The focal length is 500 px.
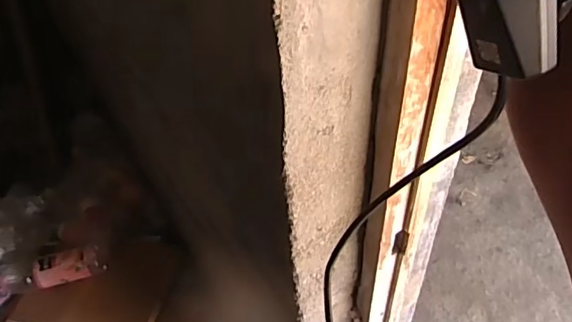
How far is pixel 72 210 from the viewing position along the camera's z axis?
5.316 feet

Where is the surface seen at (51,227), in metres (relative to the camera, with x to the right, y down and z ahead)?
(-0.738, 0.210, 1.588)

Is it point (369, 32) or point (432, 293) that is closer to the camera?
point (369, 32)

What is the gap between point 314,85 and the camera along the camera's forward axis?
430mm

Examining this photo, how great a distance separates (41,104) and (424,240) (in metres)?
1.33

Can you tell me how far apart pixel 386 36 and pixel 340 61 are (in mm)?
47

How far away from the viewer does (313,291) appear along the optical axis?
2.226ft

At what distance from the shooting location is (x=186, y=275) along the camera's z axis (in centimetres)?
151.8

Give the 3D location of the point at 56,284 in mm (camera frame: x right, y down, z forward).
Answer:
(-666, 363, 1457)

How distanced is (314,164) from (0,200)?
56.16 inches

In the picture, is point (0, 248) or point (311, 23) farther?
point (0, 248)

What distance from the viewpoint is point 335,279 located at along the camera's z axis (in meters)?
0.69

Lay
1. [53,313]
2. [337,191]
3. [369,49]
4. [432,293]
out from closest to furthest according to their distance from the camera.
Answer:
1. [369,49]
2. [337,191]
3. [53,313]
4. [432,293]

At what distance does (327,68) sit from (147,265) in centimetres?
121.2

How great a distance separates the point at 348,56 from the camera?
1.412ft

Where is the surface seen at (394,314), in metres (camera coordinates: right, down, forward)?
(0.176, 0.248, 0.788)

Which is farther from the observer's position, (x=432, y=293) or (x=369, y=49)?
(x=432, y=293)

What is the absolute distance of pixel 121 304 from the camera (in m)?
1.42

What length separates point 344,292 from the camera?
740 millimetres

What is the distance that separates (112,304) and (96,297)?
0.06 metres

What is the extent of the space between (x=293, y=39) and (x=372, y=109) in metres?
0.13

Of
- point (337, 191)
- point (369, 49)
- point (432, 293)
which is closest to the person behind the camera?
point (369, 49)

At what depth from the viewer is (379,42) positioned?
434mm
